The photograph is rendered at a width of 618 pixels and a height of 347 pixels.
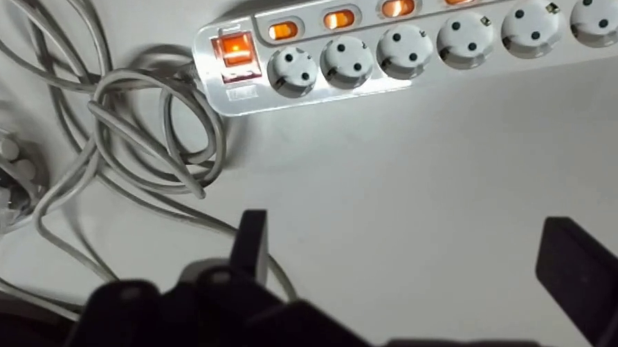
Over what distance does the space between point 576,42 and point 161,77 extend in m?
0.307

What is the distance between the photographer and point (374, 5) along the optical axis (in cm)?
35.8

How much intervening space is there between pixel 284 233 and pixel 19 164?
0.270 m

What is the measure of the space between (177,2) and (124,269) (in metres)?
0.307

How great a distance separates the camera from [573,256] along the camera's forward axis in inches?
5.53

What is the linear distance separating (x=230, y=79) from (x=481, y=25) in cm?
19.0

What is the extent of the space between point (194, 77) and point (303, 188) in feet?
0.461

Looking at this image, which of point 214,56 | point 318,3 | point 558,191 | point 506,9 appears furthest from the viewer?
point 558,191

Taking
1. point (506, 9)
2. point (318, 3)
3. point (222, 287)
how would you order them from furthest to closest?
point (318, 3) → point (506, 9) → point (222, 287)

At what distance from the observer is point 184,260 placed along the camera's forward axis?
0.546 metres

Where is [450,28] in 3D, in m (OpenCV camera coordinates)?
(0.101, -0.104, 0.363)

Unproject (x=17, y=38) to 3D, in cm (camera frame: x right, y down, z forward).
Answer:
(-26.2, -12.2, 45.8)

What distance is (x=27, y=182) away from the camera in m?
0.497

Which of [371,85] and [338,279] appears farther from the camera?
[338,279]

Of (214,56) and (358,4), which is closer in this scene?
(358,4)

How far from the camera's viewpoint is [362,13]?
14.27 inches

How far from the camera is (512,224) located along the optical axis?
450 mm

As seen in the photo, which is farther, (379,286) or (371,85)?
(379,286)

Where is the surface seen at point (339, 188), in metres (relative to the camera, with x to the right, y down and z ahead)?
(0.028, 0.014, 0.469)

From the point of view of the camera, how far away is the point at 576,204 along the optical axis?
43.0 cm

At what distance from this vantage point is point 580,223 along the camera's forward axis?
438mm

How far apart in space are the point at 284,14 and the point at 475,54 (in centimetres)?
14.2

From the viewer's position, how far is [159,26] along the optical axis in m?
0.431
